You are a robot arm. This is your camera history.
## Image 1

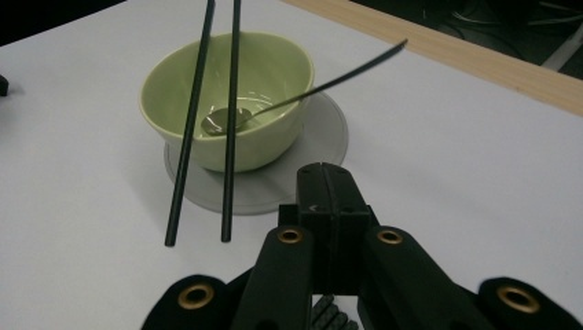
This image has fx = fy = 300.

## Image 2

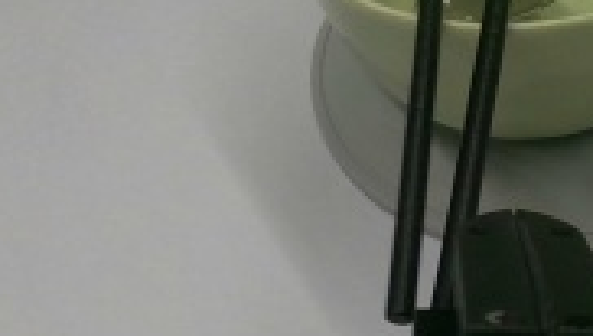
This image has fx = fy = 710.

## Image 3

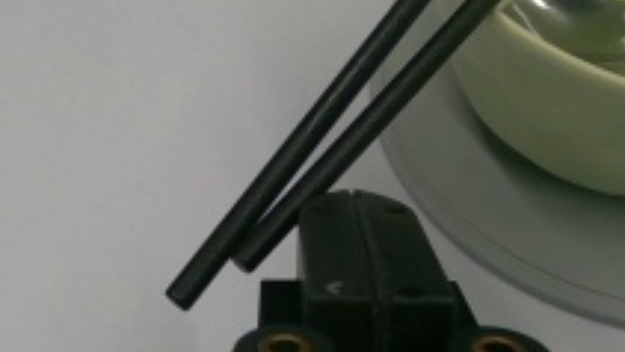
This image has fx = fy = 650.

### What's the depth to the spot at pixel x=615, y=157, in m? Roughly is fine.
about 0.14 m

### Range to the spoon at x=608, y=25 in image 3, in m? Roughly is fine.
about 0.19 m

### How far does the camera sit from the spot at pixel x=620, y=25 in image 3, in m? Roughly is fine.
about 0.19 m

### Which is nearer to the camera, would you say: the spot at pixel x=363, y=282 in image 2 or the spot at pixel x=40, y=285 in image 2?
the spot at pixel x=363, y=282 in image 2

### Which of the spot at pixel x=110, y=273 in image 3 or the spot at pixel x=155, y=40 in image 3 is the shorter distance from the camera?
the spot at pixel x=110, y=273 in image 3

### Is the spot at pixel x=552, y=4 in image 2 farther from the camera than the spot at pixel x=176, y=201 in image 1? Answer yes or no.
yes

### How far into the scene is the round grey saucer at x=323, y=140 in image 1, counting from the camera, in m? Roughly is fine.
about 0.25 m

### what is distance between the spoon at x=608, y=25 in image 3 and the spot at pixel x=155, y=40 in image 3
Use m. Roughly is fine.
about 0.14 m

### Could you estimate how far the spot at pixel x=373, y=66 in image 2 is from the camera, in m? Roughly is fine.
about 0.18 m

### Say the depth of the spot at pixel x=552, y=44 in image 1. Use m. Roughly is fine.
about 1.47 m

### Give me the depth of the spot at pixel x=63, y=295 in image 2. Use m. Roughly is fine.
about 0.22 m

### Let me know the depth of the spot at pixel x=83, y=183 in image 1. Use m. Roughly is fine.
about 0.25 m

